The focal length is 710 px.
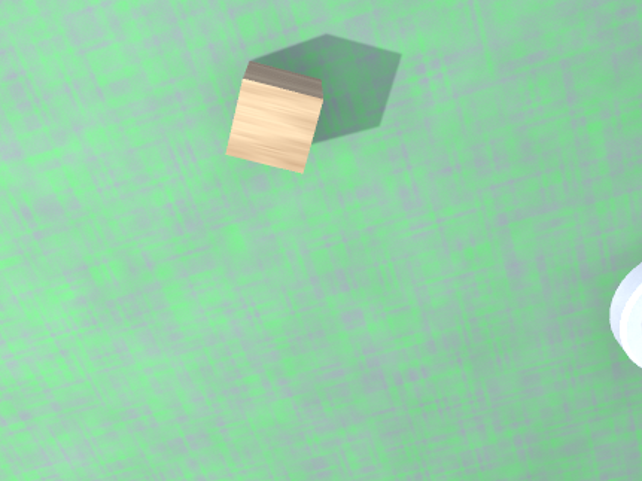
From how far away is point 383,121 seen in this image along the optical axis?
0.434 meters

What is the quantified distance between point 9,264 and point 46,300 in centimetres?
3.4

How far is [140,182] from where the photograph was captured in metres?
0.446

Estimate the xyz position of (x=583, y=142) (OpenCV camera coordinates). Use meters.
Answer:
(0.161, -0.060, 0.442)

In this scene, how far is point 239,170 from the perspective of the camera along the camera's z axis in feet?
1.458

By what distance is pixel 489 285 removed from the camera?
1.580 ft

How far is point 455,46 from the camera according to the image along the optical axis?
1.366ft

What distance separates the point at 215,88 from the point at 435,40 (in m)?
0.132

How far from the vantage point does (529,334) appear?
498 mm

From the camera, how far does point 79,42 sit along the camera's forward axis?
41.0 centimetres

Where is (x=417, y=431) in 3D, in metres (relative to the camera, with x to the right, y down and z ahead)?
(0.071, 0.141, 0.531)

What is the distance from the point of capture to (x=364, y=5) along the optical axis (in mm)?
405

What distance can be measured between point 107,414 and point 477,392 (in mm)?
268
